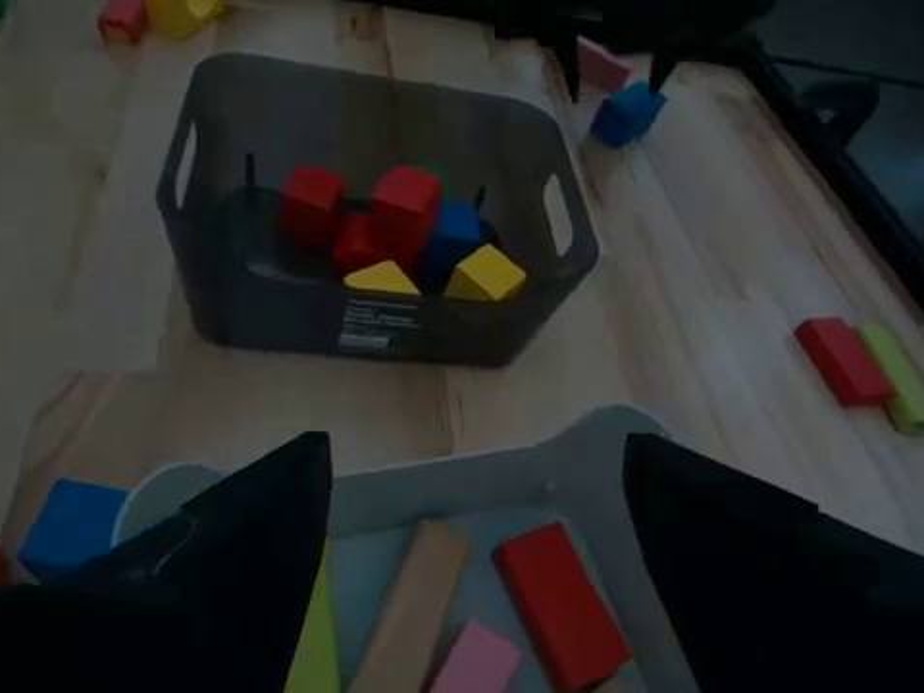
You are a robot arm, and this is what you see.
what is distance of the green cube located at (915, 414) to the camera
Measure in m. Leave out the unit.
0.369
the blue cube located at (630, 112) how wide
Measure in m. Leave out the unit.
0.052
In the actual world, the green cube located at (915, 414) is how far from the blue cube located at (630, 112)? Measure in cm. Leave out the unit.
28.6
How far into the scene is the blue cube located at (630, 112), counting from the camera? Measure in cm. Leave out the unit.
48.6
